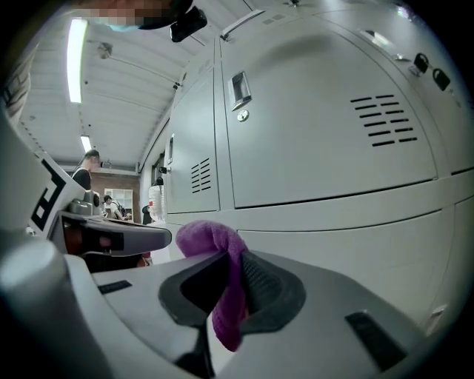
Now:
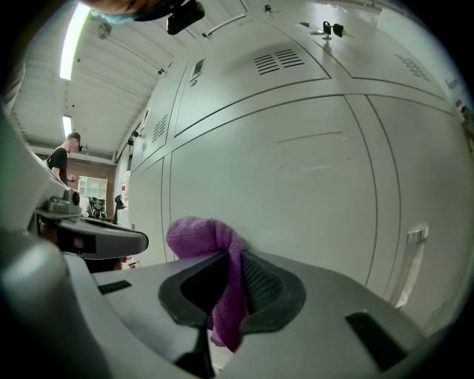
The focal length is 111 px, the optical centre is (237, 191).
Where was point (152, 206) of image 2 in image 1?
hidden
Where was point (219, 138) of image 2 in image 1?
[322, 249]
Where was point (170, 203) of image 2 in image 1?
hidden
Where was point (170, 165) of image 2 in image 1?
hidden
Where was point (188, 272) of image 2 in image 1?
on the gripper
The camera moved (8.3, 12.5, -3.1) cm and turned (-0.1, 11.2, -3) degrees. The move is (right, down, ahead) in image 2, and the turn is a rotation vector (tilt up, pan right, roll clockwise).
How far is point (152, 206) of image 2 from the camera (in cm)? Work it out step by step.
In image 1: hidden, so can't triangulate
Estimated depth ≈ 20.2 cm
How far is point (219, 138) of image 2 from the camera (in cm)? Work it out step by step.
In image 1: (322, 249)
Lens distortion: too large to triangulate
Estimated depth ≈ 13.0 cm
